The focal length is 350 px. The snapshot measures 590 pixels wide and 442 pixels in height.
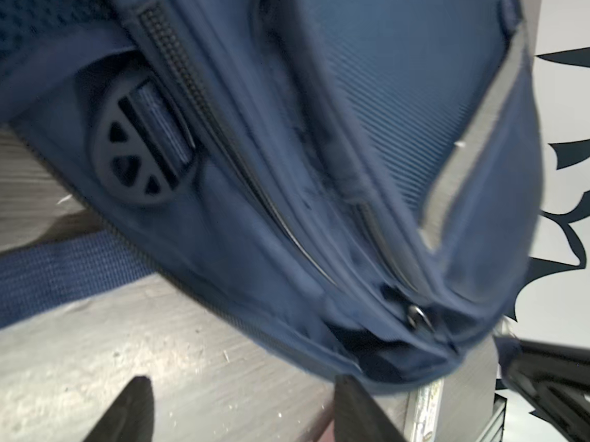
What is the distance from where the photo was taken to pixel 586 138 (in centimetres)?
64.2

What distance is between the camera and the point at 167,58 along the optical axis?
0.09m

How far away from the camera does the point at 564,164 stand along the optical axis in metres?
0.66

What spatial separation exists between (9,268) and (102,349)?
0.05 m

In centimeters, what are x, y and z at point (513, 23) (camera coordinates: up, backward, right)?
(11.6, -23.7, 13.4)

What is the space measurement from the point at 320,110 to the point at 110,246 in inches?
3.86

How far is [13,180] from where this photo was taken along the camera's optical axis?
0.11m

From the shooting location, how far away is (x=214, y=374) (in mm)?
192

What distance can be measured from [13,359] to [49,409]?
0.086 feet

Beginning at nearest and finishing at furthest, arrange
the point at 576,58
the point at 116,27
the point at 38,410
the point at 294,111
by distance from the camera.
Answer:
the point at 116,27 < the point at 294,111 < the point at 38,410 < the point at 576,58

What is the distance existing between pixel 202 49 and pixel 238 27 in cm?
1.2

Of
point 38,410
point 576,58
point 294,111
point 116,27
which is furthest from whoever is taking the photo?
point 576,58

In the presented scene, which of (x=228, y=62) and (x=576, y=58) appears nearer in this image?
(x=228, y=62)

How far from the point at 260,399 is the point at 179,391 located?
64 mm

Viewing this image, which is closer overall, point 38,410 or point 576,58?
point 38,410

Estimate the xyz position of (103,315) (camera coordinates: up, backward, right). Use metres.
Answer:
(-0.038, -0.140, -0.083)

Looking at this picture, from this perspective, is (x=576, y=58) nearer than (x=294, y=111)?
No

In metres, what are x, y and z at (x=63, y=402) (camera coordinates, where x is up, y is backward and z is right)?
(-0.070, -0.132, -0.095)

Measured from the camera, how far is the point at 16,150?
0.11m

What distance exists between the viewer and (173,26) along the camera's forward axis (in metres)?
0.08

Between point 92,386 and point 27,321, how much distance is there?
41 millimetres

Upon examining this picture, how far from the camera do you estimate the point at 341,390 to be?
0.10 metres

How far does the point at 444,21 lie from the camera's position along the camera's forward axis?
17.1 centimetres
